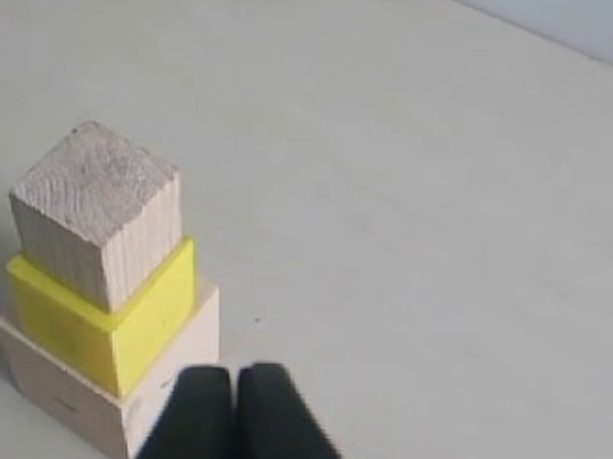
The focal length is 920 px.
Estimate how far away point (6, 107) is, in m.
0.66
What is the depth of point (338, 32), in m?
0.71
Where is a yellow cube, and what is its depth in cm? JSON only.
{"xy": [115, 345], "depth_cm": 39.1}
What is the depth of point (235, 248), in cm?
58.1
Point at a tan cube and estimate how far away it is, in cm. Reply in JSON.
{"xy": [98, 218], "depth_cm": 35.7}
